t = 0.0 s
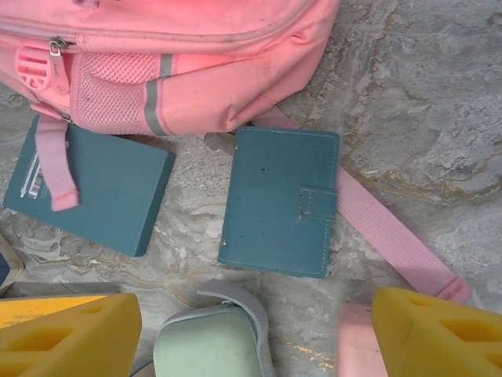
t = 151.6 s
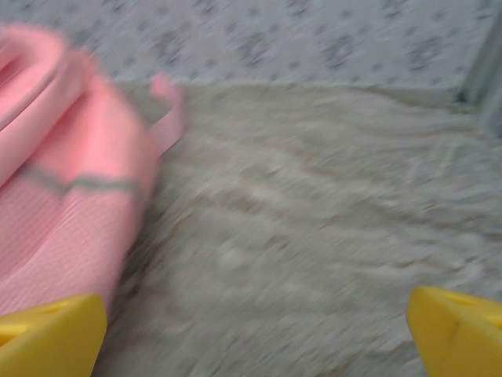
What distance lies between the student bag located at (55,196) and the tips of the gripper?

5.0 inches

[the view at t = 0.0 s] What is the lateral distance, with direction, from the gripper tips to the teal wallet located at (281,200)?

right 0.8 inches

